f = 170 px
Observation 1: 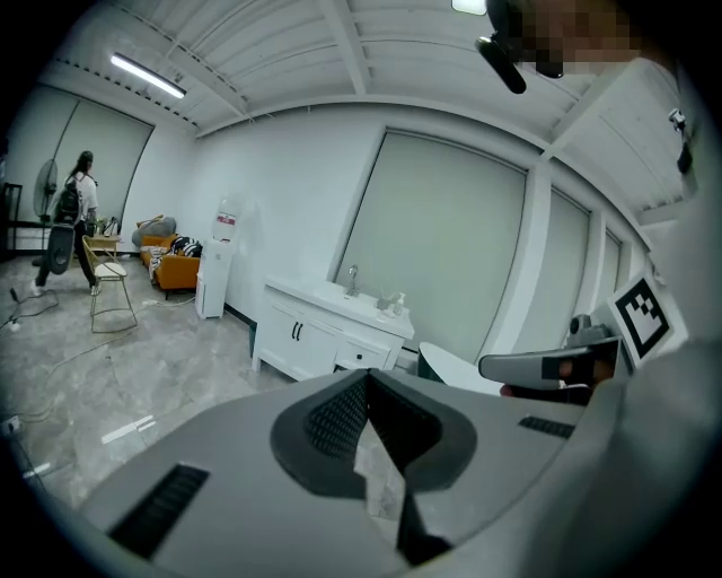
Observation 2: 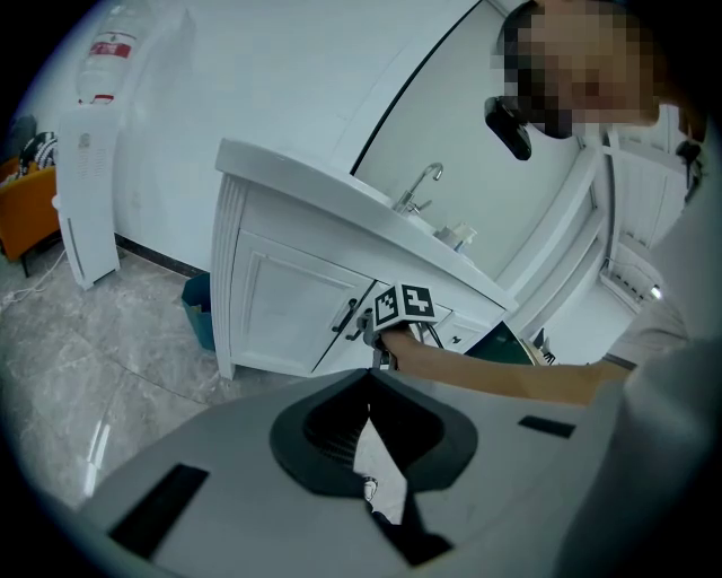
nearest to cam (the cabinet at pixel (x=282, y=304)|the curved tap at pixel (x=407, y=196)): The cabinet
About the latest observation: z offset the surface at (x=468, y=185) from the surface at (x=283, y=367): 0.3 m
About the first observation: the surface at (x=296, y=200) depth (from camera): 1.5 m
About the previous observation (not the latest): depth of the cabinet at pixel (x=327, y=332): 1.0 m
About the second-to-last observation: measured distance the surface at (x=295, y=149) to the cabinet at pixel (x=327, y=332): 1.9 m
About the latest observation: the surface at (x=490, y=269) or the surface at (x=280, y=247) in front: The surface at (x=280, y=247)
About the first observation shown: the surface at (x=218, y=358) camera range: 1.1 m
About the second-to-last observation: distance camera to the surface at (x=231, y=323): 1.6 m
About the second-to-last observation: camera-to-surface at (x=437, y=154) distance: 1.4 m
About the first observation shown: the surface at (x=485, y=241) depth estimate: 1.3 m
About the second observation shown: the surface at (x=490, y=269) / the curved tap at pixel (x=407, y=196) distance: 1.1 m
